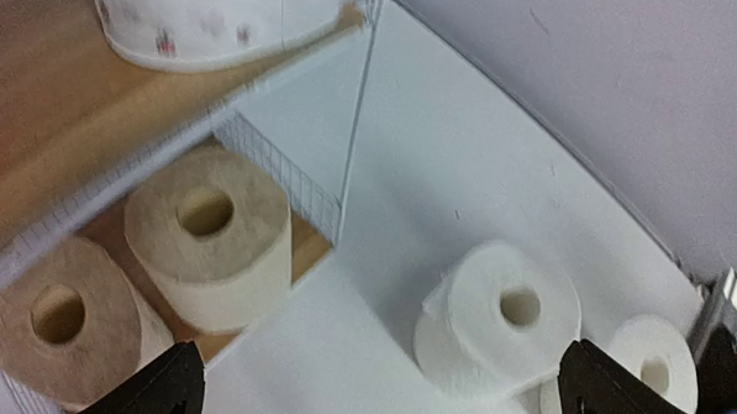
### Tell me which way, left or right, the TCP should go for the white roll at column 500, row 318.
right

### Would the gripper still be short of the white roll at column 500, row 318 after advancing 32 cm in the direction it points?
no

